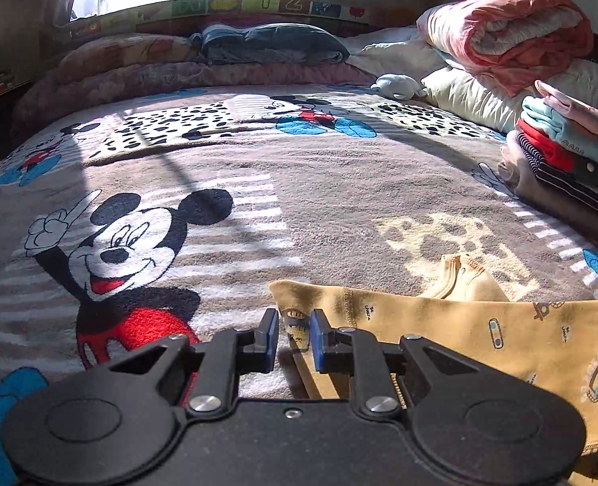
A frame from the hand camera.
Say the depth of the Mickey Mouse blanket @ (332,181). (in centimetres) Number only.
33.0
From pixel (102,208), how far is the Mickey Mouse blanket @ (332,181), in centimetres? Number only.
26.2
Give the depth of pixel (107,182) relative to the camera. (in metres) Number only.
0.323
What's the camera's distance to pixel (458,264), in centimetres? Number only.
22.4
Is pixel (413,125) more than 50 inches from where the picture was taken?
No
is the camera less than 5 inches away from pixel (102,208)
No
